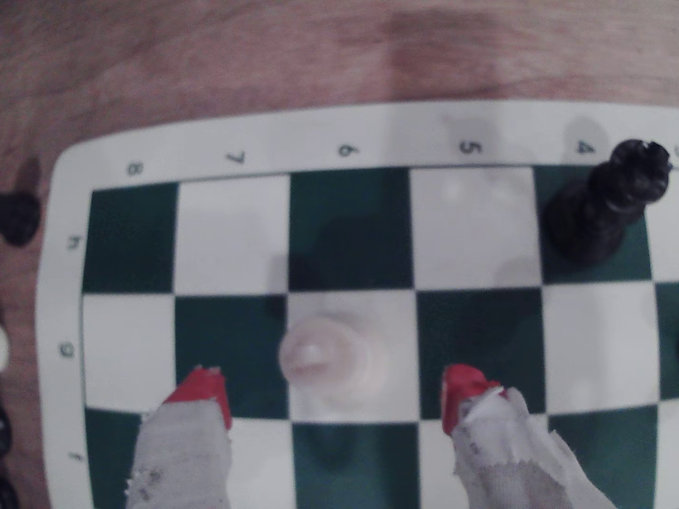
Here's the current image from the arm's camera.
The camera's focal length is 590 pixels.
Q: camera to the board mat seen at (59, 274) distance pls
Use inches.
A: Approximately 7.3 in.
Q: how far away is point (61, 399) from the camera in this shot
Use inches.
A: Approximately 7.0 in.
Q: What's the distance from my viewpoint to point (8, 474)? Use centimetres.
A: Approximately 17.6 cm.
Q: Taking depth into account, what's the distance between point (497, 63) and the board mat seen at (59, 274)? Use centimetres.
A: Approximately 17.0 cm.
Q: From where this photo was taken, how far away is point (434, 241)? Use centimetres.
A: Approximately 17.1 cm.
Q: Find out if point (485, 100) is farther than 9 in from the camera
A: No.
